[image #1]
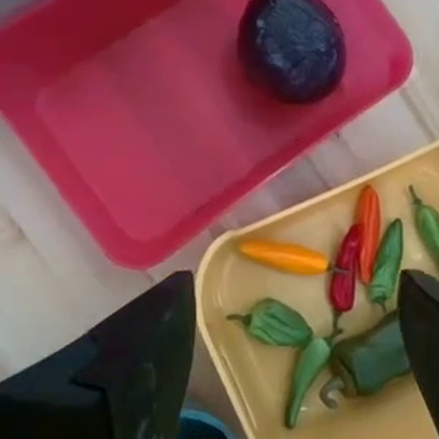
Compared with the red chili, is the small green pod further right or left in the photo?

left

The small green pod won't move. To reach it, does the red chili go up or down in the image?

down

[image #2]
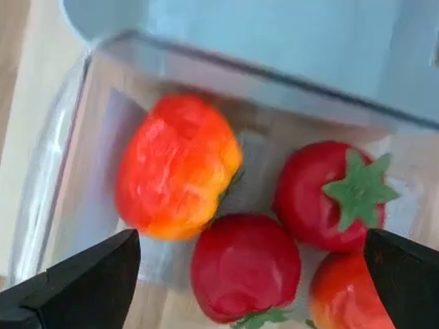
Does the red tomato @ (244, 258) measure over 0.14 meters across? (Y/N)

N.

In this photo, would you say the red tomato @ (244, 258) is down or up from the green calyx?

down

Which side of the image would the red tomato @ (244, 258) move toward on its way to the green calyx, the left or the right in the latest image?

right

